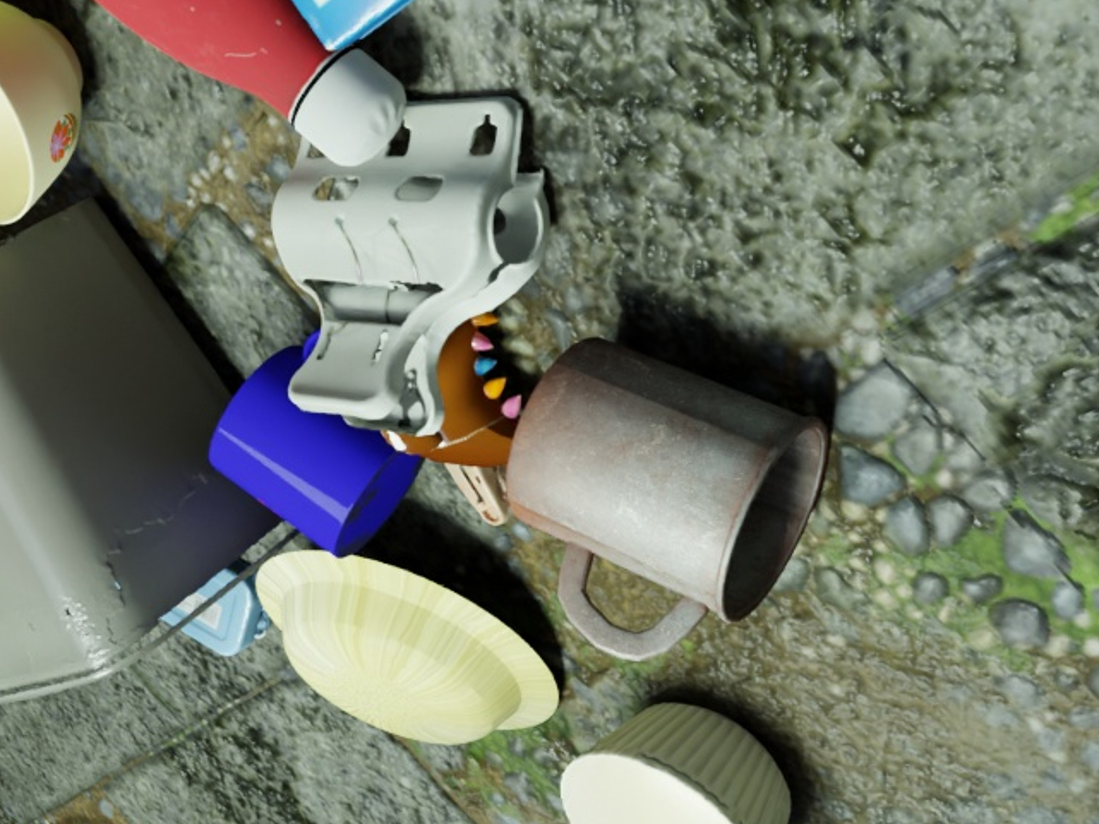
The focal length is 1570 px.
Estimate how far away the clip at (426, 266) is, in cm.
69.5
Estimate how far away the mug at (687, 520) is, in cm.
65.5
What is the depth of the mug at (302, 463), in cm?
81.1
